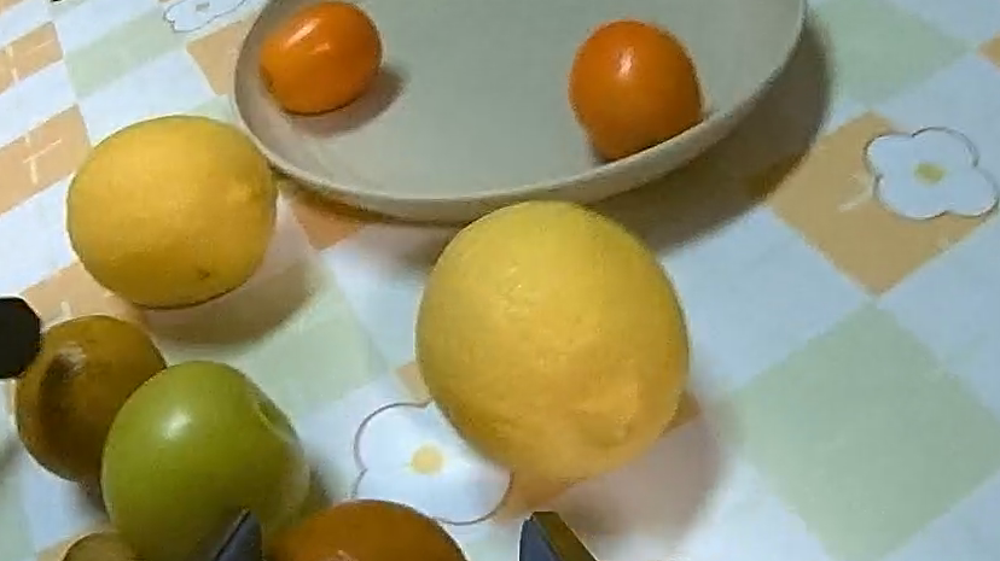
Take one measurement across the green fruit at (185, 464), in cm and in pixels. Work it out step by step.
Physical size ≈ 4.6 cm
Edge pixels: (103, 502), (288, 419)
Size in pixels = √((288 - 103)² + (502 - 419)²) = 203 px
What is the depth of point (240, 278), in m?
0.26
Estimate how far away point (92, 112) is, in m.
0.37
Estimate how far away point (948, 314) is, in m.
0.20
